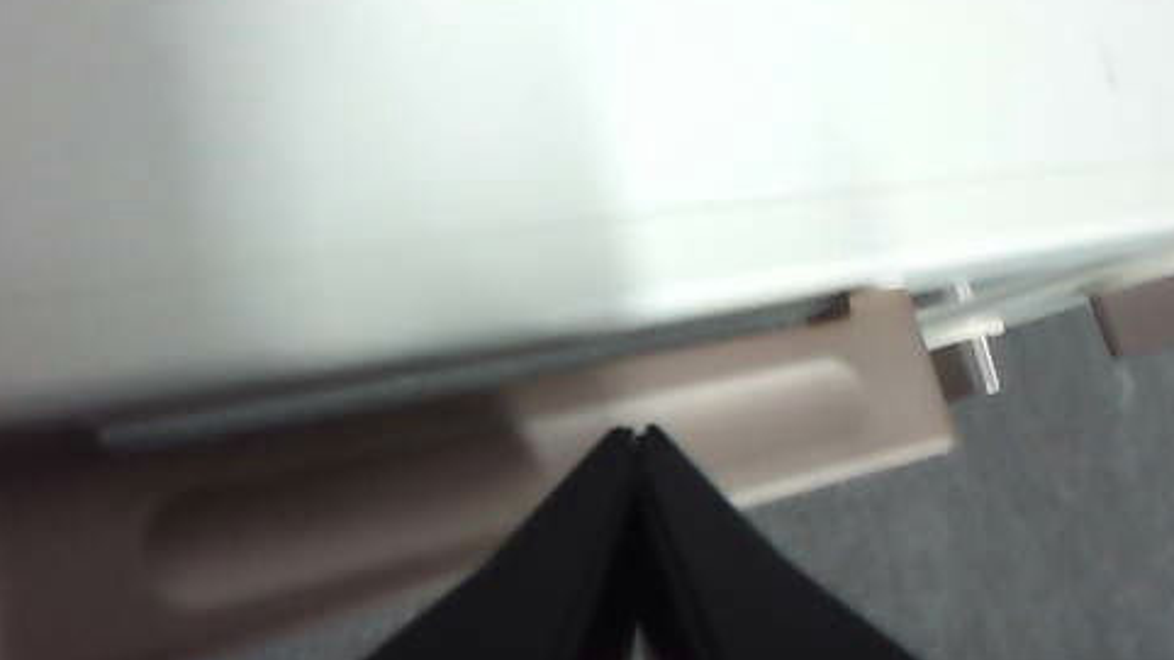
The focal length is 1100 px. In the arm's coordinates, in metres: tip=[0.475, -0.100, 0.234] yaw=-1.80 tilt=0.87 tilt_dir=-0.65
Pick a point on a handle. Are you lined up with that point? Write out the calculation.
Handle: pixel (473, 471)
Where the gripper would land if it went straight down: (304, 639)
Gap right in the picture ≈ -0.013 m, ignoring height (the point only appears right of the landing spot because of the viewpoint)
Gap up in the picture ≈ 0.007 m
Picture right, in the arm's axes = (cos(yaw), sin(yaw)) = (cos(-1.80), sin(-1.80)) = (-0.227, -0.974)
Picture up, in the arm's axes = (-sin(yaw), cos(yaw)) = (0.974, -0.227)
Move = gap right × picture right + gap up × picture up = -0.013 × (-0.227, -0.974) + 0.007 × (0.974, -0.227) = (0.010, 0.011) m
Target = tip + move = (0.475, -0.100) + (0.010, 0.011) = (0.485, -0.089) m
Length of the move = √(0.010² + 0.011²) = 0.015 m
Lined up (within 0.02 m)? 0.015 < 0.02, so yes
